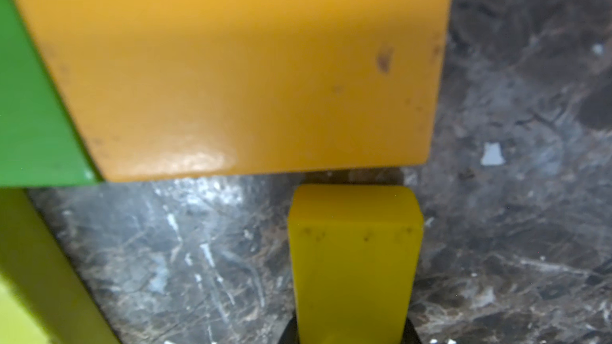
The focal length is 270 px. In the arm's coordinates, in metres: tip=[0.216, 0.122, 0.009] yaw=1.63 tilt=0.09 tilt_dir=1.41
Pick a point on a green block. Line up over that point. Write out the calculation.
Green block: pixel (34, 163)
Going straight down, the gripper lands at: (347, 327)
Gap right in the image ≈ -0.058 m
Gap up in the image ≈ 0.069 m
Image right, in the arm's axes = (cos(yaw), sin(yaw)) = (cos(1.63), sin(1.63)) = (-0.059, 0.998)
Image up, in the arm's axes = (-sin(yaw), cos(yaw)) = (-0.998, -0.059)
Move = gap right × image right + gap up × image up = -0.058 × (-0.059, 0.998) + 0.069 × (-0.998, -0.059) = (-0.065, -0.062) m
Goal = tip + move = (0.216, 0.122) + (-0.065, -0.062) = (0.151, 0.060) m
Length of the move = √((-0.065)² + (-0.062)²) = 0.090 m
Lined up already (within 0.02 m)? 0.090 ≥ 0.02, so no
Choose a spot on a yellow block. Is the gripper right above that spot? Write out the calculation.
Yellow block: pixel (261, 74)
Going straight down, the gripper lands at: (347, 327)
Gap right in the image ≈ -0.017 m
Gap up in the image ≈ 0.082 m
Image right, in the arm's axes = (cos(yaw), sin(yaw)) = (cos(1.63), sin(1.63)) = (-0.059, 0.998)
Image up, in the arm's axes = (-sin(yaw), cos(yaw)) = (-0.998, -0.059)
Move = gap right × image right + gap up × image up = -0.017 × (-0.059, 0.998) + 0.082 × (-0.998, -0.059) = (-0.081, -0.022) m
Goal = tip + move = (0.216, 0.122) + (-0.081, -0.022) = (0.135, 0.100) m
Length of the move = √((-0.081)² + (-0.022)²) = 0.084 m
Lined up (within 0.02 m)? 0.084 ≥ 0.02, so no
